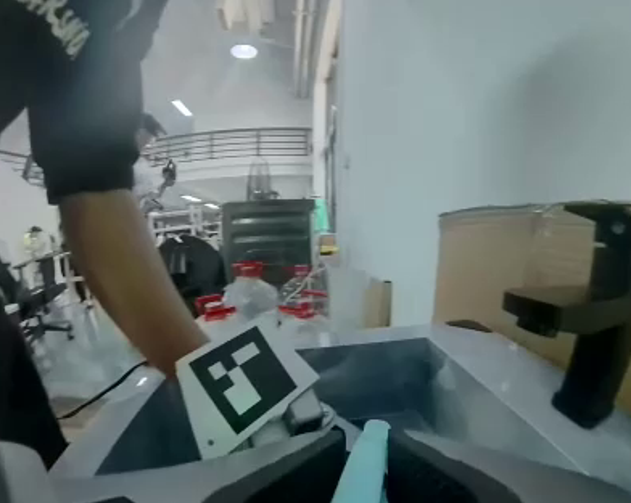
Work out how far the spot at pixel column 387, row 208 is from the camera's viewpoint. Tell me briefly.
Answer:
It's roughly 1.034m from the lens.
How far does the spot at pixel column 420, row 327 sit from the spot at pixel column 564, row 367? Tell me briefly.
Answer:
My estimate is 0.226m.
Of the spot at pixel column 564, row 367 and the spot at pixel column 253, row 291, which has the smaller depth? Tell me briefly.
Answer:
Pretty sure it's the spot at pixel column 564, row 367.
Which object lies further away from the lens, the spot at pixel column 348, row 309 or the spot at pixel column 362, row 155? Tell me briefly.
Answer:
The spot at pixel column 362, row 155.
closest to cam between the spot at pixel column 372, row 177 and the spot at pixel column 420, row 327? Tell me briefly.
Answer:
The spot at pixel column 420, row 327 is closer.
How far do you reckon the spot at pixel column 387, row 208 is from the spot at pixel column 372, row 177? Tell me briefly.
Answer:
roughly 0.289m
Please give distance of the spot at pixel column 362, row 155 from the spot at pixel column 253, row 291. Tell me briefly.
Answer:
Approximately 0.993m.
